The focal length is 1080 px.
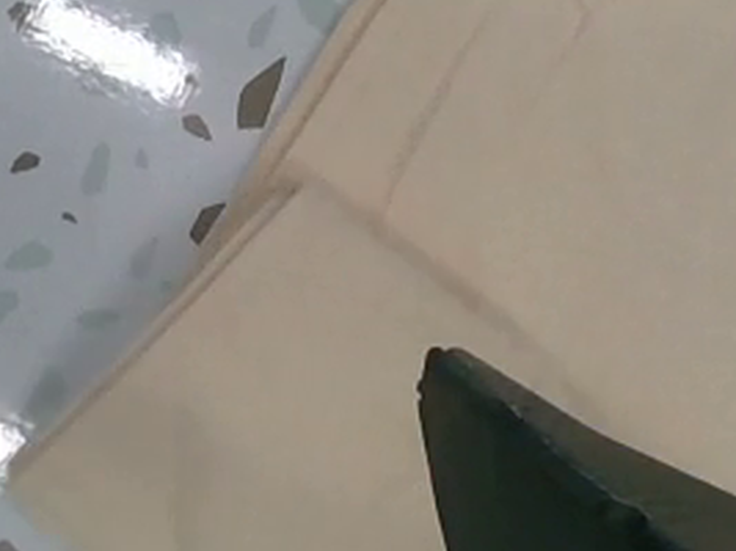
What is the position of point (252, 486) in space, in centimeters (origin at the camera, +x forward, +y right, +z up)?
(35.9, -3.9, -6.9)

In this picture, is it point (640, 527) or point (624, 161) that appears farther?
point (624, 161)

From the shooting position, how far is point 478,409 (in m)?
0.128

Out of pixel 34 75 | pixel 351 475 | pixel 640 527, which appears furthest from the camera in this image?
pixel 351 475

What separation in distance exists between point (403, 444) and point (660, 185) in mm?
118

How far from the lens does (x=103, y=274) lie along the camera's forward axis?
34.8 cm

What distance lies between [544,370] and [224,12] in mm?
157

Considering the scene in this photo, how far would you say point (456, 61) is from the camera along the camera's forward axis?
0.356 m

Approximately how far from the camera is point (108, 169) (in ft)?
1.132

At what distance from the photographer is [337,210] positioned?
1.165 feet

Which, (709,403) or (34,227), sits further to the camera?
(709,403)

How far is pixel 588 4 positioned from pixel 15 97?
19.0cm

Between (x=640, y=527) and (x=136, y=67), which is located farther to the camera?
(x=136, y=67)

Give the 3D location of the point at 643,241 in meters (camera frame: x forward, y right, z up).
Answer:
(0.368, 0.088, 0.012)

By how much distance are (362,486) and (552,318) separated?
0.272ft

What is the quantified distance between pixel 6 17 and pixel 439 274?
166 mm

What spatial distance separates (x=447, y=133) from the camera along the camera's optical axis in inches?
14.07

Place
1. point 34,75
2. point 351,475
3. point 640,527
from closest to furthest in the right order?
point 640,527 < point 34,75 < point 351,475

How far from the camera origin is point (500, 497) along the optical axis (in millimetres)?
120

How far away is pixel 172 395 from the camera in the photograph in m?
0.354

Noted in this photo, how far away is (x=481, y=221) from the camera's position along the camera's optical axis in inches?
14.21

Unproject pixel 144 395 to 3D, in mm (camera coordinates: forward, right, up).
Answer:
(352, -74, -40)

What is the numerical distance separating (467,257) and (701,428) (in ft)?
0.308
